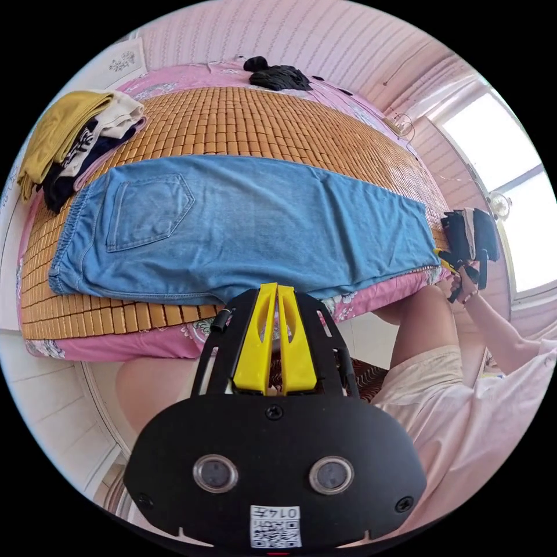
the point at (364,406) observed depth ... 45 mm
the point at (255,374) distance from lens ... 63 mm
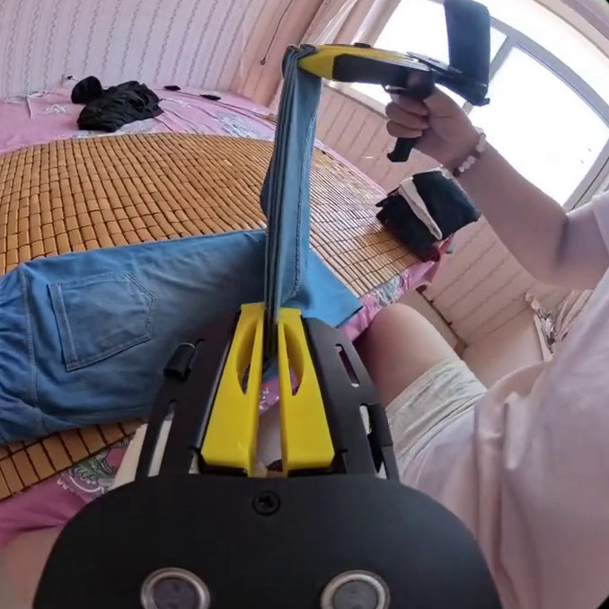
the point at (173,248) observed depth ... 380 mm
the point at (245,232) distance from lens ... 494 mm
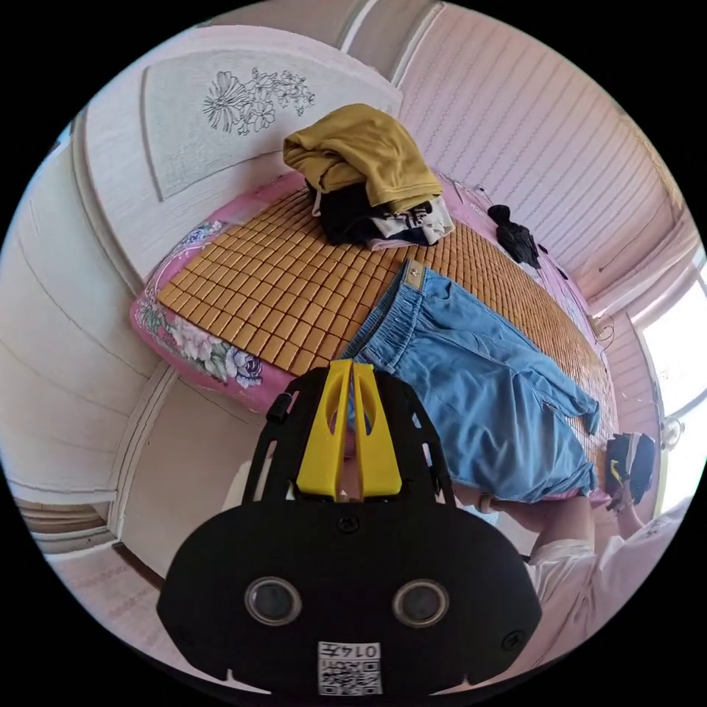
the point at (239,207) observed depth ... 382 mm
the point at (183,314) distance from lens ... 259 mm
